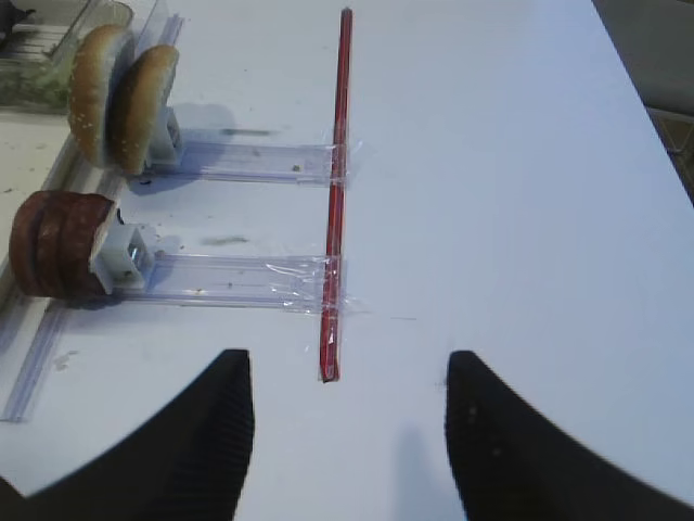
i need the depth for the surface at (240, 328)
32.6 centimeters
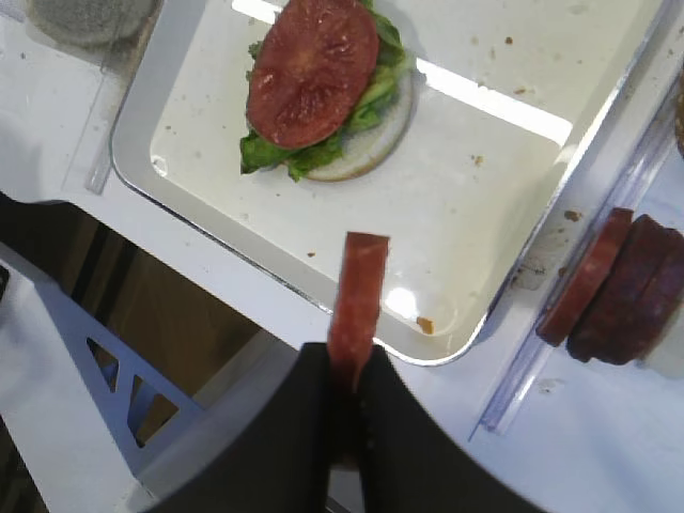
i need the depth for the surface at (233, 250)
29.9 centimeters
